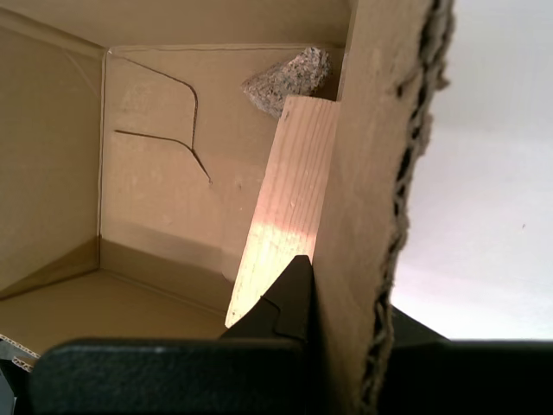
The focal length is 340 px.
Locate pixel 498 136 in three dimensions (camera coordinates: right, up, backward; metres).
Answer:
(0.123, 0.043, -0.189)

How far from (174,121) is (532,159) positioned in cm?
23.2

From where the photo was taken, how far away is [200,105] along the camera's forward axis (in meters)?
0.238

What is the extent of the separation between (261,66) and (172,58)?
0.243 feet

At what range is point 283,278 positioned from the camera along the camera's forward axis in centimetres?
8.6

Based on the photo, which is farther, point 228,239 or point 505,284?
point 228,239

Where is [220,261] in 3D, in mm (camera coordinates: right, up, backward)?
(-47, -38, -251)

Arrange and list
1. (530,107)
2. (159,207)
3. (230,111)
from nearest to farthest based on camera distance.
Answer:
(530,107), (230,111), (159,207)

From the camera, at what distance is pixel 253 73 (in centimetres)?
21.8

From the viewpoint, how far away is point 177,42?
9.27 inches

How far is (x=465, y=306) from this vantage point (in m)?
0.206

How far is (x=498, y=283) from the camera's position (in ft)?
0.647

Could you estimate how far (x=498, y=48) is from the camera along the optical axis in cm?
18.5

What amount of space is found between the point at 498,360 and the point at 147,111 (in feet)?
0.896

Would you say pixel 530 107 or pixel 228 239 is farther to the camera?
pixel 228 239

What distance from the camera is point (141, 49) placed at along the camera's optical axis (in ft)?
0.824

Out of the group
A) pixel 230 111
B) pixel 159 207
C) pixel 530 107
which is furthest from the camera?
pixel 159 207

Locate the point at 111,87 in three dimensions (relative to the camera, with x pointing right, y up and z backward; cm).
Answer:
(-14.0, 10.0, -26.8)

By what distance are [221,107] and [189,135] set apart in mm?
33

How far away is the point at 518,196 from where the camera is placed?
189mm

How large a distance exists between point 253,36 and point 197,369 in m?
0.213

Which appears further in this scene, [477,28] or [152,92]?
[152,92]

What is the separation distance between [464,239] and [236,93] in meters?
0.173
